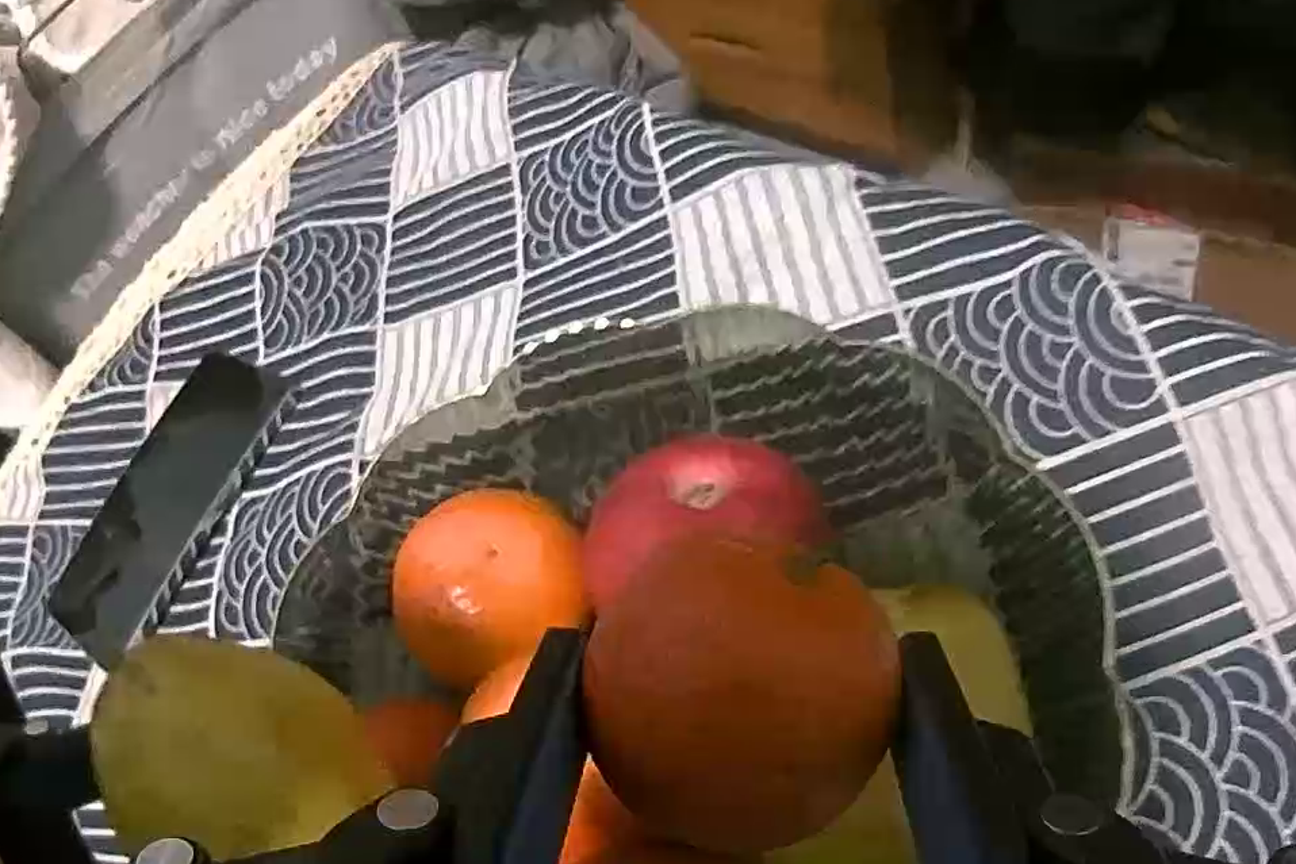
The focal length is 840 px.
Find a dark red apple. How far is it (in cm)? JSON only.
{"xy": [709, 483], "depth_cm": 21.7}
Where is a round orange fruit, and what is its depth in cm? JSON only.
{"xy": [740, 667], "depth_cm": 9.8}
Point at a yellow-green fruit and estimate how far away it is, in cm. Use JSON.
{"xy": [229, 745], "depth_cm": 13.3}
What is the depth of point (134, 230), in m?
0.402
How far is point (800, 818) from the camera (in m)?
0.101
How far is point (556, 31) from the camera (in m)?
0.754
